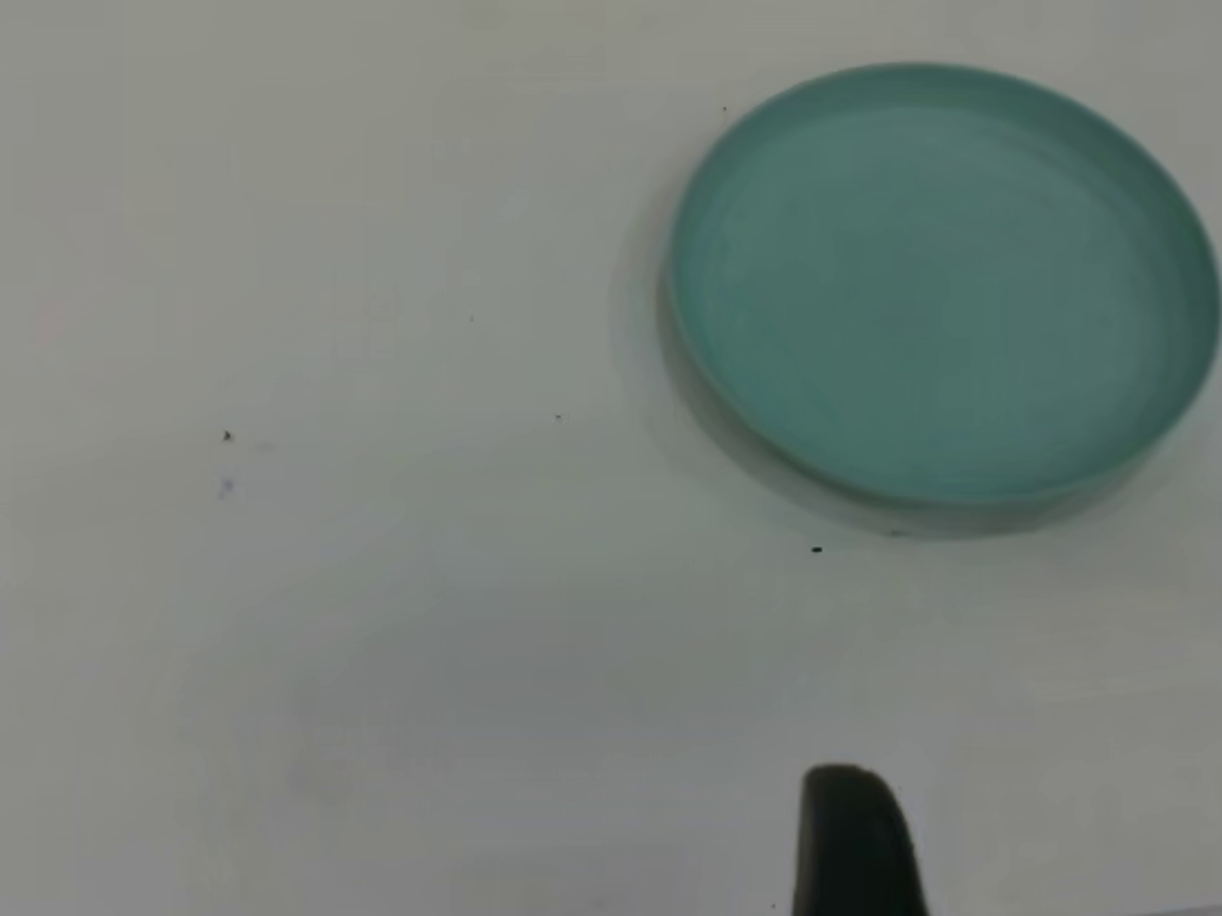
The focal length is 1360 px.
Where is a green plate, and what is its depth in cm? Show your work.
Pixel: (946, 284)
Edge pixels: (674, 247), (1218, 325)
Apparent span = sqrt((1218 - 674)^2 + (325 - 247)^2) = 550 px
True span ≈ 20.1 cm
Depth = focal length * true span / apparent span = 1360 * 20.1 / 550 = 49.7 cm
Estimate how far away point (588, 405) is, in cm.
49.5
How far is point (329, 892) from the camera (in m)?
0.41
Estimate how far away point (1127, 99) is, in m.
0.57
